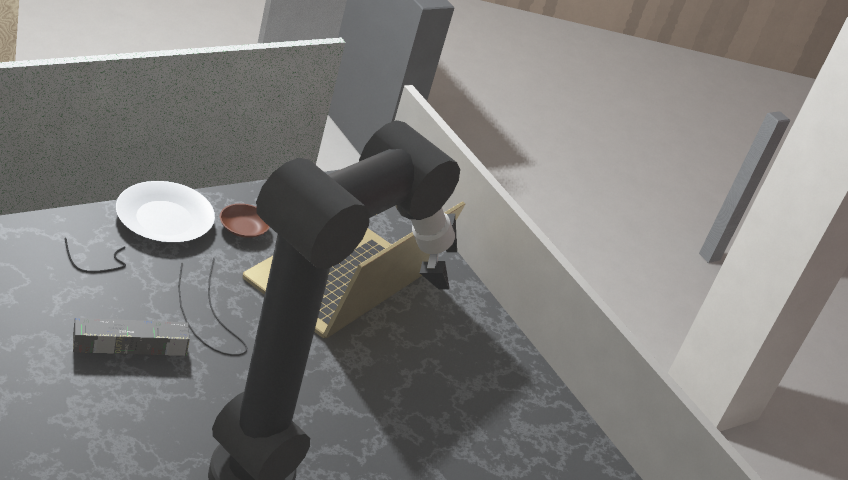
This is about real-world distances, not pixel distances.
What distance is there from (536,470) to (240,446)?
21.53 inches

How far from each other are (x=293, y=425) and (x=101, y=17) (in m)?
3.215

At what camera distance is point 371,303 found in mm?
2393

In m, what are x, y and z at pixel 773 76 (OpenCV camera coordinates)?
(1.578, -0.738, 5.817)

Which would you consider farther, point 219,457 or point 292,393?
point 219,457

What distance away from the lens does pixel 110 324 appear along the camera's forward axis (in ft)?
7.097

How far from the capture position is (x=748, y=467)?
6.718ft

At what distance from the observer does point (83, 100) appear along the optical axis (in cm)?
265.9

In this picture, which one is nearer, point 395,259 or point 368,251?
point 395,259

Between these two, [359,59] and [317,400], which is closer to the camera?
[317,400]

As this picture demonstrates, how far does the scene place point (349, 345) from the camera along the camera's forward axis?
232.8 cm

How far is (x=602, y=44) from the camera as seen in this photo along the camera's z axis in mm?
5643

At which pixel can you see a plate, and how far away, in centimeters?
(165, 211), 248.9 centimeters

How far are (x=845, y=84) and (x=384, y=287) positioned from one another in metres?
1.492

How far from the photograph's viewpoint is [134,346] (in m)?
2.167

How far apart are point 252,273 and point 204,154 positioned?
2.006 ft

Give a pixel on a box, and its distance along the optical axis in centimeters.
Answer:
(130, 337), 215.2 centimeters

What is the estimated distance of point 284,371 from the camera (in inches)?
72.07

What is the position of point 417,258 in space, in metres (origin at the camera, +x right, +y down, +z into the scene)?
(-0.012, 0.035, 2.422)
